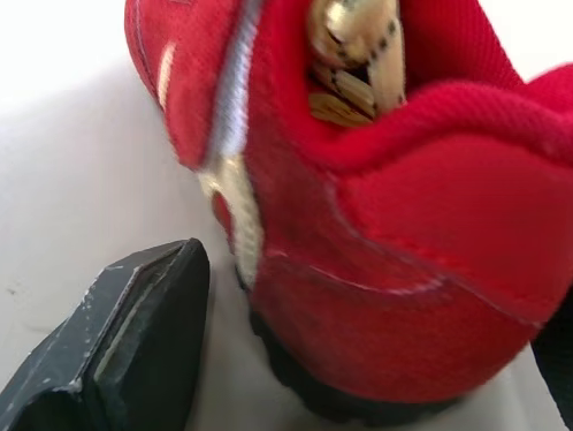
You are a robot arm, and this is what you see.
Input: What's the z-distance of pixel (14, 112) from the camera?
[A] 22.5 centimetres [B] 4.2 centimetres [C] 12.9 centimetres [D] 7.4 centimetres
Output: [C]
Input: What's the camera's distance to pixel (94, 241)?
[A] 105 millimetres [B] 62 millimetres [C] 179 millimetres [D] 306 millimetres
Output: [A]
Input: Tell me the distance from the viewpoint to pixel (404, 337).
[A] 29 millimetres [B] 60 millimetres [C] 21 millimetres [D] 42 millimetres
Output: [B]
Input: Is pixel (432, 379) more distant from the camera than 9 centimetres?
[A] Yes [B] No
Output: [B]
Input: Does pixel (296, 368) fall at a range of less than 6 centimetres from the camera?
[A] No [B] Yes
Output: [A]
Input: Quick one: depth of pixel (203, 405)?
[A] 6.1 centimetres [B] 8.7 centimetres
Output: [B]
